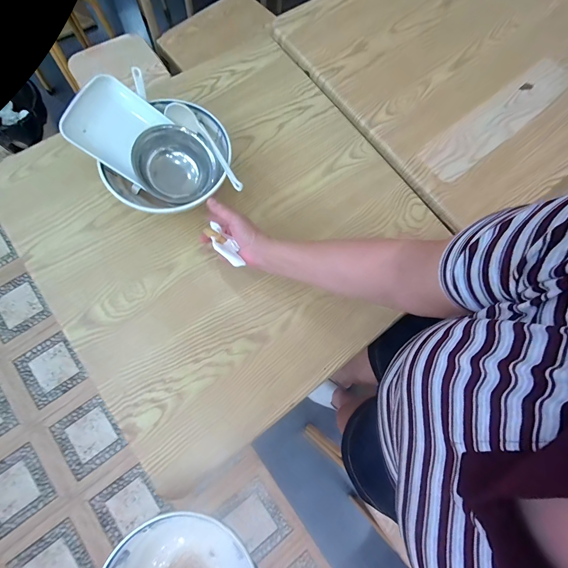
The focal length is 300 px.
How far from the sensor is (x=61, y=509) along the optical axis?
1014 millimetres

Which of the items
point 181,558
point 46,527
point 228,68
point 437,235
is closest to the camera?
point 181,558

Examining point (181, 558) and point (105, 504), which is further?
point (105, 504)

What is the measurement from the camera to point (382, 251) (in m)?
0.36

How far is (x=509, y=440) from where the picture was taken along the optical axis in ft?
0.61

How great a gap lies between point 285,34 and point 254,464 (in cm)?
131.5

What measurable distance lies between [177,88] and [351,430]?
83.6cm

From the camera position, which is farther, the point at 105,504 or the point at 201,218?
the point at 105,504

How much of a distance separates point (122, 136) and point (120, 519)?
4.079 ft

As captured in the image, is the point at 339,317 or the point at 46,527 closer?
the point at 339,317

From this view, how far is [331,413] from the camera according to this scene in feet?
3.74

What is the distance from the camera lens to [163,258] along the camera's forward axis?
537mm

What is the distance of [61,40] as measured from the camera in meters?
1.32

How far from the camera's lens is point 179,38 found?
104.8 cm

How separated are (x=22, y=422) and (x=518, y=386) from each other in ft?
4.82

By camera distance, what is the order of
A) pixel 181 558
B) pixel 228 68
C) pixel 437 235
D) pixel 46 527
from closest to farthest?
pixel 181 558
pixel 437 235
pixel 228 68
pixel 46 527

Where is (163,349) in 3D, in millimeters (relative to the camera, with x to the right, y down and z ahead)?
(-206, 110, 502)

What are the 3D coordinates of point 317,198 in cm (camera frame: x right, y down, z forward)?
(6.5, -17.1, 59.5)

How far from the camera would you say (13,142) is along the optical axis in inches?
42.38

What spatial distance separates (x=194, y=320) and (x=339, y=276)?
10.65 inches

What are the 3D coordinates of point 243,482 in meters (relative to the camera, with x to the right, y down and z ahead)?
(-0.148, 0.720, 1.093)

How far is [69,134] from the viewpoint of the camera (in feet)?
1.43

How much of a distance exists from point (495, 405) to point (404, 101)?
666 millimetres
